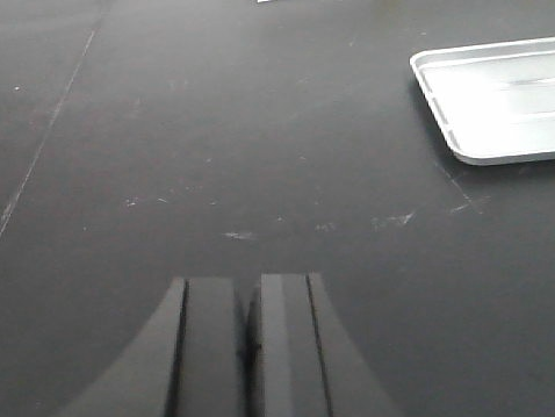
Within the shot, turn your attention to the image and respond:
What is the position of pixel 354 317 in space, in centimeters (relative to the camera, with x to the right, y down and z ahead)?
(3.6, 5.1, 27.5)

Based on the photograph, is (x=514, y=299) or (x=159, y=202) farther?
(x=159, y=202)

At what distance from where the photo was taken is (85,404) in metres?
0.076

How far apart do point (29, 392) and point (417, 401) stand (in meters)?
0.170

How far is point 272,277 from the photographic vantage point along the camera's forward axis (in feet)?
0.366

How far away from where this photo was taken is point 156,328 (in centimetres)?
9.6

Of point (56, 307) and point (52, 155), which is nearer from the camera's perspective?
point (56, 307)

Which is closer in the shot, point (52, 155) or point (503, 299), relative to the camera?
point (503, 299)

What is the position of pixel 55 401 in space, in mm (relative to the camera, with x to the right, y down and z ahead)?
(-99, 85, 257)

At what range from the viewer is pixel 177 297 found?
4.17 inches

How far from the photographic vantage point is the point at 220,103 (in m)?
0.442

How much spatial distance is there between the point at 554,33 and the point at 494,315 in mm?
294

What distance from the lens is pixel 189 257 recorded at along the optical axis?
0.316 m

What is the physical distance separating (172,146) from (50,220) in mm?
97

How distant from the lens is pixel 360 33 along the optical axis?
51.1 centimetres

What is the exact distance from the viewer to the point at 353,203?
0.336m

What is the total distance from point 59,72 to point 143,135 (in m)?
0.169

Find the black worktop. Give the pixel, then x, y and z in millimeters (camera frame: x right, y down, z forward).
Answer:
(235, 148), at (-29, -42, 394)
